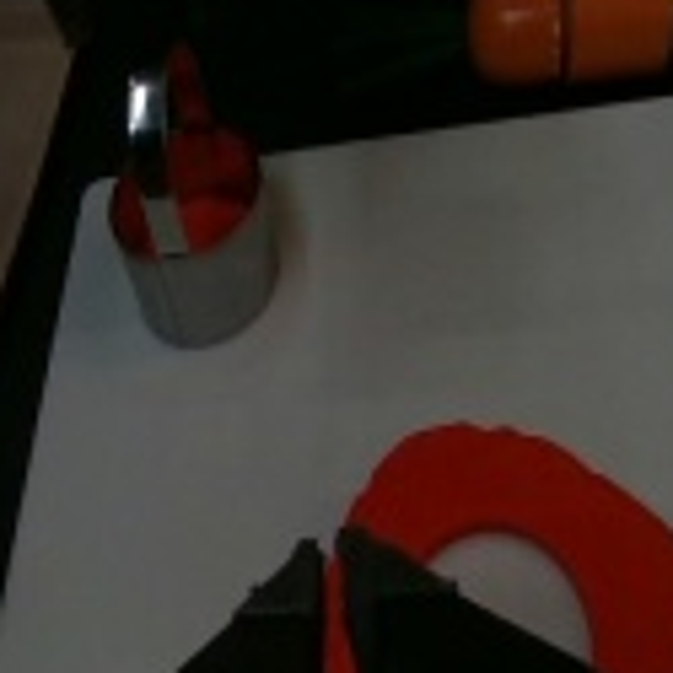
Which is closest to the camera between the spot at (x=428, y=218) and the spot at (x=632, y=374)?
spot at (x=632, y=374)
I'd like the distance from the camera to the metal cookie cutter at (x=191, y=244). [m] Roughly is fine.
0.29
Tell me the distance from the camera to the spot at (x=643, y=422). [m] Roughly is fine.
0.29
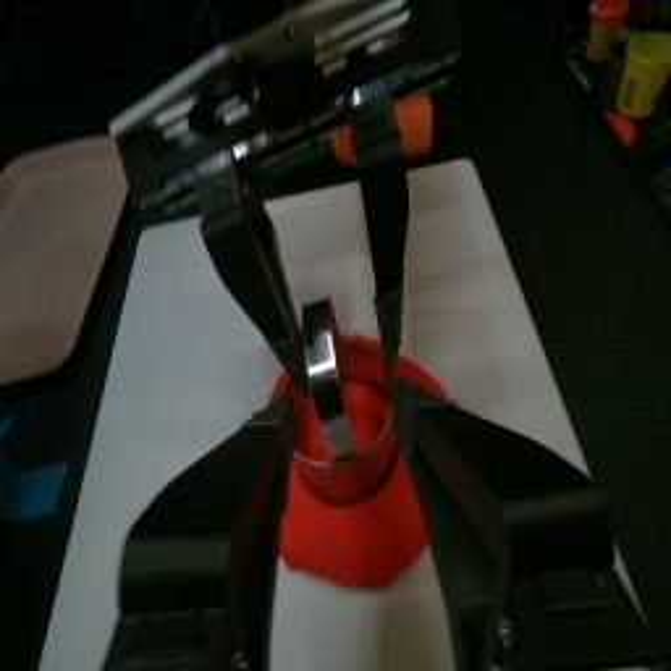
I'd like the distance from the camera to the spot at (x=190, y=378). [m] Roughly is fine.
0.28
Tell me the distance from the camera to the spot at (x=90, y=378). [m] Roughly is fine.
0.29
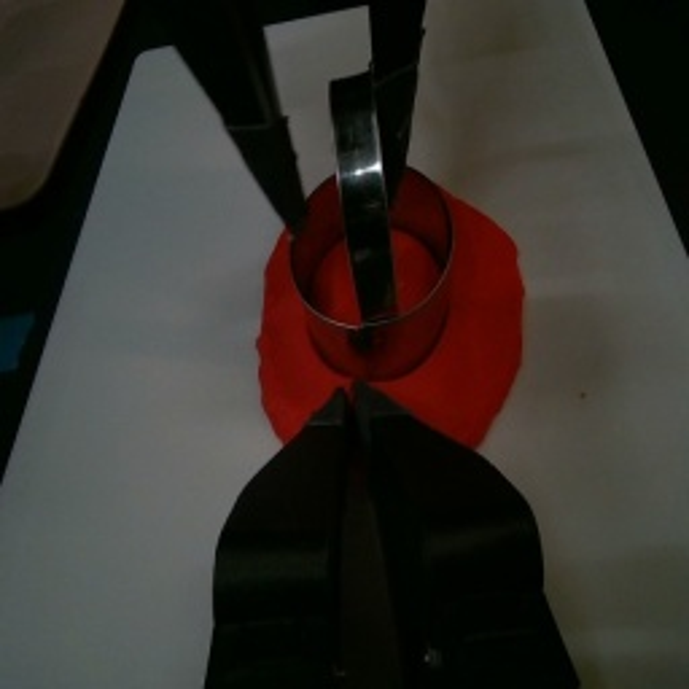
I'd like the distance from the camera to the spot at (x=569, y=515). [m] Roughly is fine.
0.14
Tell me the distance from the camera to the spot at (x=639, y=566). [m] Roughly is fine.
0.13
